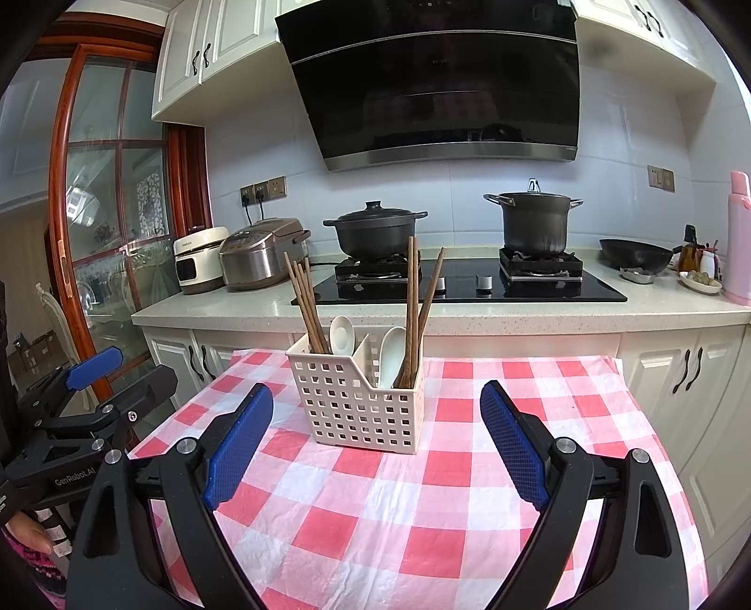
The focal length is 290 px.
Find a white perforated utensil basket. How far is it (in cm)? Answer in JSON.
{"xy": [348, 411], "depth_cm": 33.0}
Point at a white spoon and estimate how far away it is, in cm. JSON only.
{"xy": [340, 333], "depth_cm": 37.4}
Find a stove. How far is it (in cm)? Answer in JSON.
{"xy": [468, 278], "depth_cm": 71.8}
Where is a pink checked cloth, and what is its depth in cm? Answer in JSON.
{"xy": [322, 526], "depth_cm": 24.2}
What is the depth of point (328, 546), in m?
0.217
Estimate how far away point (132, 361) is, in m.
0.951
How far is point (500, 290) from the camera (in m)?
0.613
